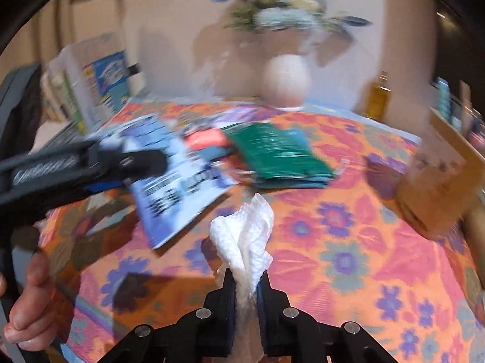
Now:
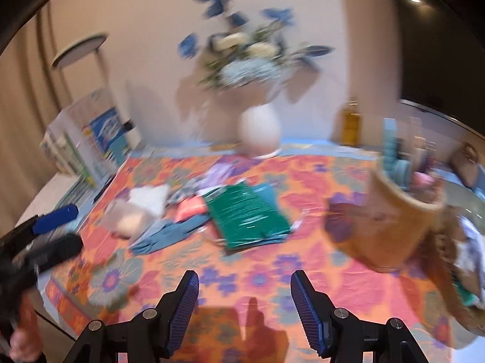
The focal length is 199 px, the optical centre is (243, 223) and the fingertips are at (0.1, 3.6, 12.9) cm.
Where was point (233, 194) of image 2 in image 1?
[261, 129]
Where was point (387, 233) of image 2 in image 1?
[447, 187]
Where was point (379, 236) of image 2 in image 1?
[438, 190]
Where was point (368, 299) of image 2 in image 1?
[423, 265]
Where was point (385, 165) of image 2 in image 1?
[444, 117]
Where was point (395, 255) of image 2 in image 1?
[448, 216]
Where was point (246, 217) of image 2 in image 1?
[282, 150]
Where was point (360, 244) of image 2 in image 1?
[409, 203]
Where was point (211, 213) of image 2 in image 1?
[232, 145]
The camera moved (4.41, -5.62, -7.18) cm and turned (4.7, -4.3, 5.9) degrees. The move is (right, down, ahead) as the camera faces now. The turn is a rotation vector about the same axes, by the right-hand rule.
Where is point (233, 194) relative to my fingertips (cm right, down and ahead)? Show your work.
In image 1: (261, 129)
Lens distortion: too large to triangulate
Depth ≈ 30.8 cm
Right of the camera = (x - centre x) · depth / focal length = (233 - 243) · 30.8 / 199 = -1.5 cm
Down from the camera = (y - centre y) · depth / focal length = (194 - 223) · 30.8 / 199 = -4.5 cm
From the fingertips = (right, down, depth) - fingertips = (-1.5, -4.5, 30.8) - (0.1, 3.6, 12.9) = (-1.6, -8.1, 17.9) cm
Would the fingertips close on that exact spot? no
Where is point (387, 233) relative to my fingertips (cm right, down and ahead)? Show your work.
In image 1: (447, 187)
Lens distortion: too large to triangulate
Depth ≈ 16.6 cm
Right of the camera ≈ 15.0 cm
Down from the camera ≈ 1.0 cm
From the fingertips = (right, down, depth) - fingertips = (15.0, 1.0, 16.6) - (0.1, 3.6, 12.9) = (14.9, -2.6, 3.7) cm
Would the fingertips close on that exact spot? no
